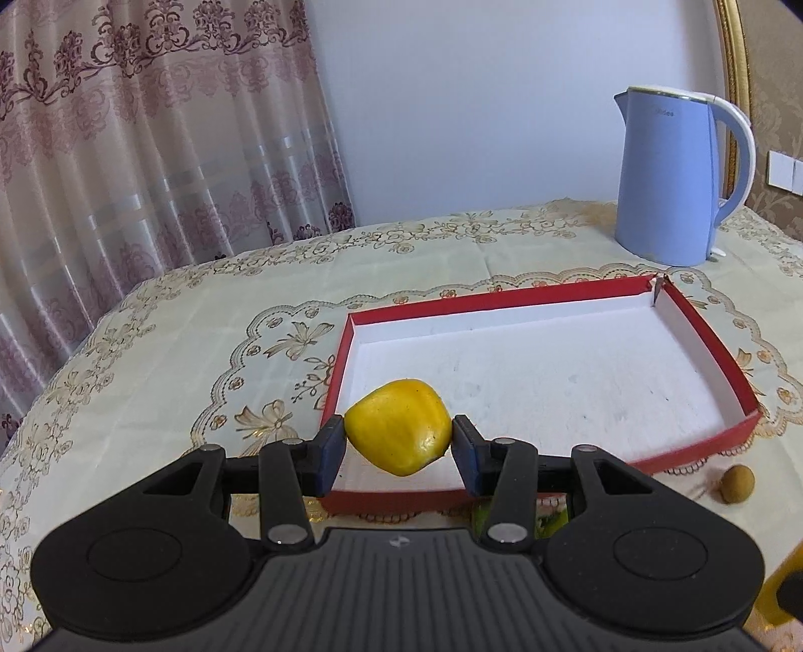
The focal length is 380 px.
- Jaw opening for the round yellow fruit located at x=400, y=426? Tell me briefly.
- Best guess: 4 centimeters.
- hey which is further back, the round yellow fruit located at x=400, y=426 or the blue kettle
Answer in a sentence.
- The blue kettle lies farther out.
